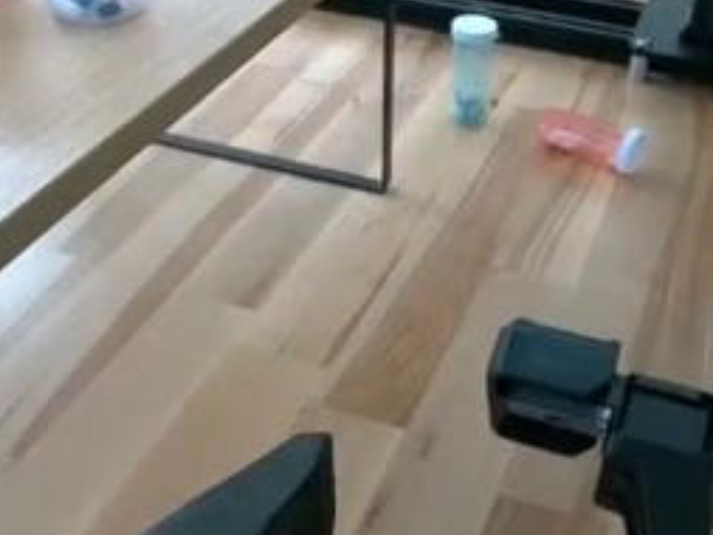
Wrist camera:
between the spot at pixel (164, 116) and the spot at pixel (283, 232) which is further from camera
spot at pixel (283, 232)
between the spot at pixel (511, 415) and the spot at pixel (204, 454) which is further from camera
spot at pixel (204, 454)
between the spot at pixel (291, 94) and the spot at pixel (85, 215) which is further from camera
spot at pixel (291, 94)
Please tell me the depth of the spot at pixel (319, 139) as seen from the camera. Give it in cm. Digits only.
55.4
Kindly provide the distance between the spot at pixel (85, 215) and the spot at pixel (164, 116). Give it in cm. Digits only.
22.0
